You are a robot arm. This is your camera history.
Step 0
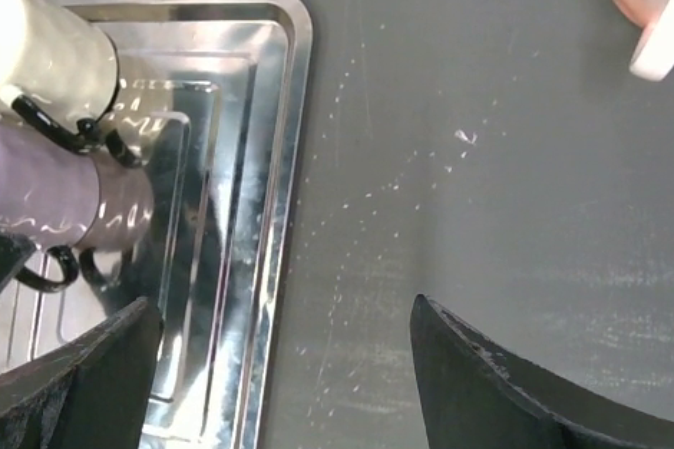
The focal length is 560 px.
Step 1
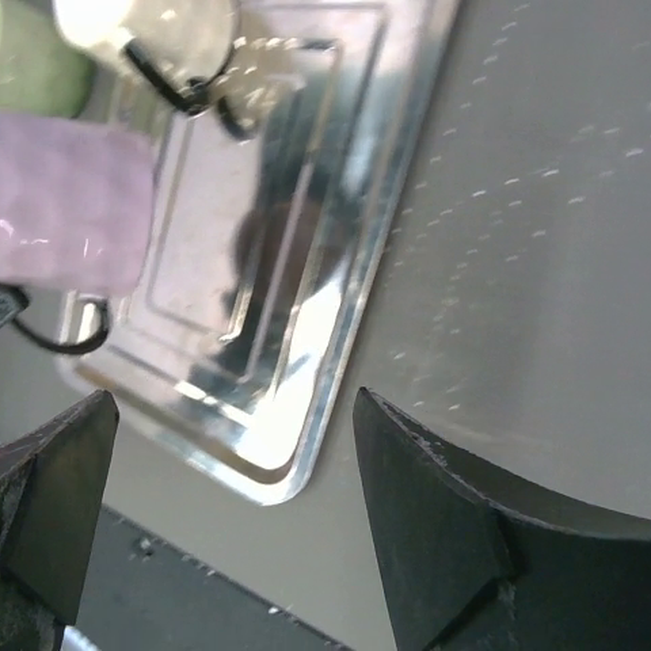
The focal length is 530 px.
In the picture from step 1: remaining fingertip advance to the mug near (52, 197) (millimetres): 120
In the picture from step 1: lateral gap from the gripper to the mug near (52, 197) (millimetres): 84 to the left
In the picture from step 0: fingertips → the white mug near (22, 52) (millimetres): 283
